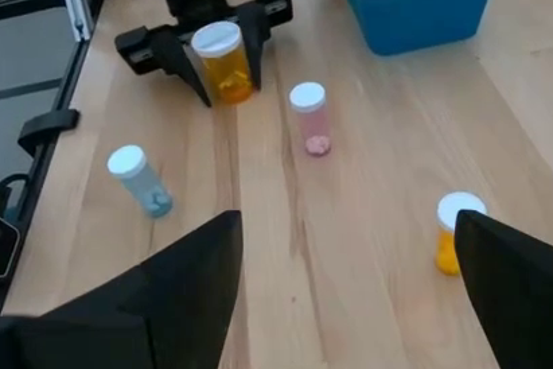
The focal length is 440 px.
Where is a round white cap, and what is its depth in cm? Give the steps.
Pixel: (215, 41)
Opposite edges: (191, 39), (241, 39)
Apparent size = 241 - 191 = 50 px
Actual size ~ 4.6 cm
Depth = focal length * actual size / apparent size = 440 * 4.6 / 50 = 40.5 cm
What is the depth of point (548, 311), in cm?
7.0
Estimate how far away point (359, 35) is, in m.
0.46
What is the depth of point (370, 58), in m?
0.43
